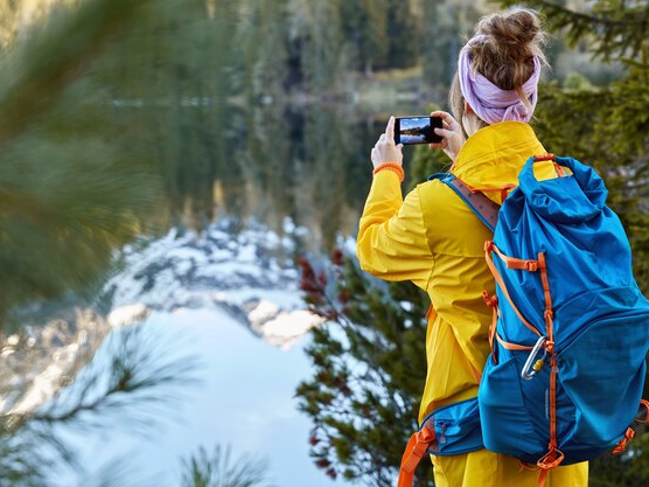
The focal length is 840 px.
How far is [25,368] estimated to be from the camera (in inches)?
31.4

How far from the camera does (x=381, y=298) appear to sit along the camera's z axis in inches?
177

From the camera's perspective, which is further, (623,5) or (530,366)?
(623,5)

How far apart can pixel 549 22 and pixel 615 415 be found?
3.49 meters

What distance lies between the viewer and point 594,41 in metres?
4.74

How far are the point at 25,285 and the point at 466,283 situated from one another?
1.04 meters

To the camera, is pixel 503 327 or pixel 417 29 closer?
pixel 503 327

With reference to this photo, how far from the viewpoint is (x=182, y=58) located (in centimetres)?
60

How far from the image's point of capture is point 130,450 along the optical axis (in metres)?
0.80

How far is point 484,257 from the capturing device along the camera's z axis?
1.57m

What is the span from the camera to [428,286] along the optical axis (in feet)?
5.35

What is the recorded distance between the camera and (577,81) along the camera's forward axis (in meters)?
8.96

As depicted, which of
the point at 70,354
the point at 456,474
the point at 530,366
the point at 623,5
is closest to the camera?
the point at 70,354

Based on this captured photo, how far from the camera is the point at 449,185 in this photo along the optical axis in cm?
159

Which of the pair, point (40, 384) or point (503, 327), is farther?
point (503, 327)

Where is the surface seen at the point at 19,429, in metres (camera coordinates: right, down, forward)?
(-0.30, 0.18, 0.81)

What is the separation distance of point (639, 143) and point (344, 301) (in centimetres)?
170

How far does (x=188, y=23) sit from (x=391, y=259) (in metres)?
1.11

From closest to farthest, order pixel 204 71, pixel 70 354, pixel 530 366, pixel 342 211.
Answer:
1. pixel 204 71
2. pixel 70 354
3. pixel 530 366
4. pixel 342 211

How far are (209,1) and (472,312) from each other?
1.11 meters

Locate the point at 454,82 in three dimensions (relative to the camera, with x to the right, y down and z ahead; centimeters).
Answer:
(27, -33, 171)

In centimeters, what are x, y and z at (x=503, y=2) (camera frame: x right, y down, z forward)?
(93, -124, 430)

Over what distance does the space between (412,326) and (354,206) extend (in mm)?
10400
